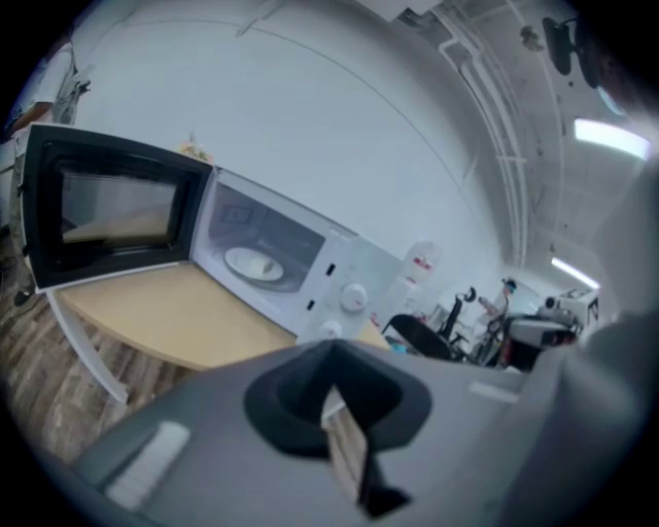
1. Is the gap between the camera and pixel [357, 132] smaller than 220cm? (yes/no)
Yes.
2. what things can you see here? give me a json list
["microwave", "white dish", "wooden table", "gripper", "ceiling lights", "pipes", "wood-look floor"]
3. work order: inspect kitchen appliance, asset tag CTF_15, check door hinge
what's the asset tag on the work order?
the asset tag is CTF_15.
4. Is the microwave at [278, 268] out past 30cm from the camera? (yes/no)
Yes.
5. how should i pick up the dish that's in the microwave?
grip the rim, keep it level
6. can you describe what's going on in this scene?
a white microwave sits on a light wooden table against a pale wall, with its door wide open. the gripper is in the foreground, and there's a cluttered work area off to the right under bright ceiling lights. the floor has a wood plank look.
